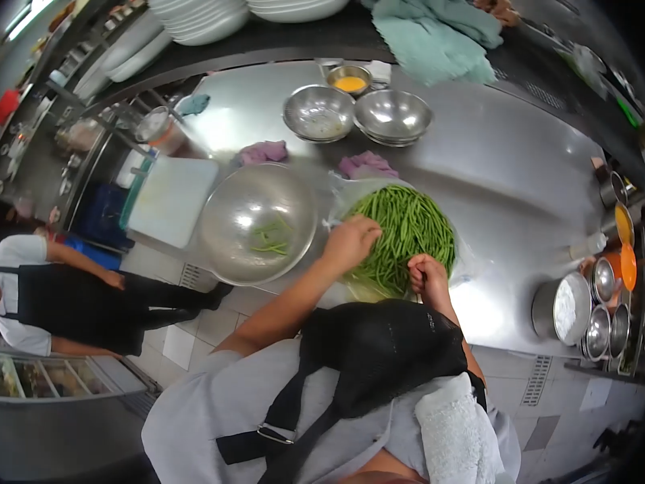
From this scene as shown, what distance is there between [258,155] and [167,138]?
0.532 meters

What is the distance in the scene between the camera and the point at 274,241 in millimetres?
735

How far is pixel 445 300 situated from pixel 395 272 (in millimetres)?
148

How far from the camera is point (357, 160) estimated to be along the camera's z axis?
0.726m

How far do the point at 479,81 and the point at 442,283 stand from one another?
354mm

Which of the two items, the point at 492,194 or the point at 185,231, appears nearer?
the point at 492,194

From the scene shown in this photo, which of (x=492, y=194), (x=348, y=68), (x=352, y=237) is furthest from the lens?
(x=348, y=68)

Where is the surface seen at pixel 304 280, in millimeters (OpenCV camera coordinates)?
(-32, 72, 458)

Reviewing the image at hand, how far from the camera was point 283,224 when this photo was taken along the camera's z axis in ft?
2.407

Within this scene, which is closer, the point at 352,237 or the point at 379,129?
the point at 352,237

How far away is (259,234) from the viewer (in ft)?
2.449

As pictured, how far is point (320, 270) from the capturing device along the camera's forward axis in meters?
0.460

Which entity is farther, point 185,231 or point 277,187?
point 185,231

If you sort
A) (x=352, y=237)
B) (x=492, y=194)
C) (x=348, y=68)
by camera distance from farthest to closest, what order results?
(x=348, y=68), (x=492, y=194), (x=352, y=237)

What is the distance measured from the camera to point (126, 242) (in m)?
1.963

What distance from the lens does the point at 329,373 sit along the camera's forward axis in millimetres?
229

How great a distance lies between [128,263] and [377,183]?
266.2 centimetres

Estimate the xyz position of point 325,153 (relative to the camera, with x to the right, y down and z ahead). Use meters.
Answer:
(0.017, -0.414, 1.110)

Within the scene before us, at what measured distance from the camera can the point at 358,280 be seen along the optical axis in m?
0.568

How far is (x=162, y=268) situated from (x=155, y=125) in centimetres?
148.5

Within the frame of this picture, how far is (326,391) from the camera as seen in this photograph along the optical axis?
0.673ft

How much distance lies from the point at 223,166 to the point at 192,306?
1.177m

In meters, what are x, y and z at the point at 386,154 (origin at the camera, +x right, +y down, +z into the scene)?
(0.240, -0.324, 0.860)
